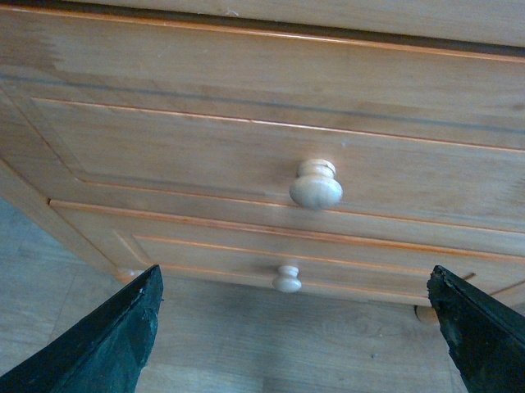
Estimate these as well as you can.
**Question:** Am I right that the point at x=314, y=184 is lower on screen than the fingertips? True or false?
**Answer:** False.

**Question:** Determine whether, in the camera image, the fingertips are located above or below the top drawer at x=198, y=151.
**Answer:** Below.

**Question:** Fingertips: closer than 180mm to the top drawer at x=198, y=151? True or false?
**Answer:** True.

